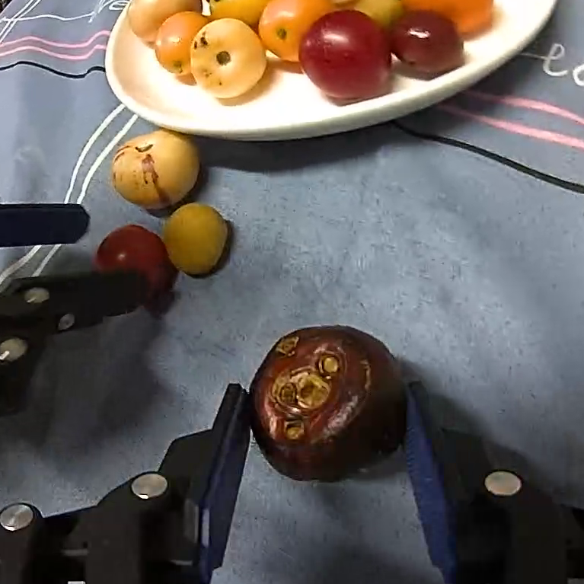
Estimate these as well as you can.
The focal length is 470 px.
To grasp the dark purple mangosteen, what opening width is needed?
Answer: The dark purple mangosteen: about 3.8cm.
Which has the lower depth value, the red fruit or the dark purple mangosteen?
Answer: The closer one is the dark purple mangosteen.
